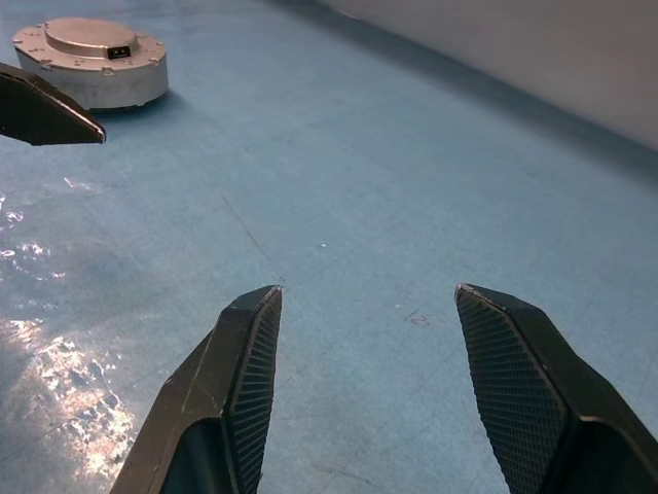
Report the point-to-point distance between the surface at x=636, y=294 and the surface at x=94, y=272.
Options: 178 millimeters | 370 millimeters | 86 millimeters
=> 370 millimeters
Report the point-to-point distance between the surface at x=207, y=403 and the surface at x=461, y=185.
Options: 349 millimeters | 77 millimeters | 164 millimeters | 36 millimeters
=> 349 millimeters
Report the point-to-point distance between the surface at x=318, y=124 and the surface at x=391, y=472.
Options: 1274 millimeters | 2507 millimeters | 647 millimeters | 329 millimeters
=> 329 millimeters
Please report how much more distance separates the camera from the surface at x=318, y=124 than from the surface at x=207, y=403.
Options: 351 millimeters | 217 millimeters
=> 351 millimeters
